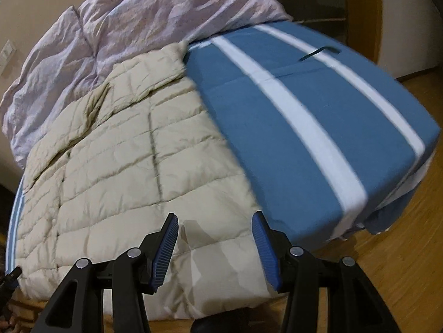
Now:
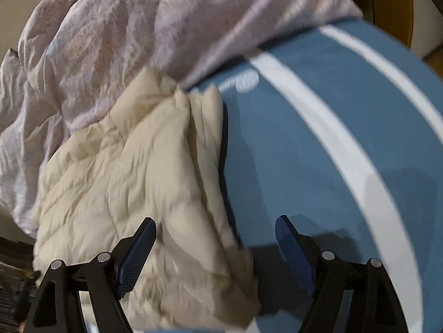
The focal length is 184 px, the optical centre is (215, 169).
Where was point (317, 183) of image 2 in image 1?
[220, 62]
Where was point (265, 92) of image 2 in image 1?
[211, 46]
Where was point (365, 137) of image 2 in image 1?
[248, 51]
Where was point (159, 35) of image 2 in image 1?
[170, 20]
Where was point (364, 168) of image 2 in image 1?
[243, 57]
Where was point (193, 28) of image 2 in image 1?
[186, 20]
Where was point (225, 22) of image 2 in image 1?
[201, 19]
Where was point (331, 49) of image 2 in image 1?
[253, 32]
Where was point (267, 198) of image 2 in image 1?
[199, 68]
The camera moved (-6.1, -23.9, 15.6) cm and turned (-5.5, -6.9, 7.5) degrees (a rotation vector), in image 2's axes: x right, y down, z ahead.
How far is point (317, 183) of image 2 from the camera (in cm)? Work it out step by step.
Match in image 1: (220, 62)
Lens distortion: too large to triangulate
Depth by eye ≈ 12.4 cm
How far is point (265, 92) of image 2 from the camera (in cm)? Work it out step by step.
Match in image 1: (211, 46)
Lens distortion: too large to triangulate
Depth by eye ≈ 17.9 cm
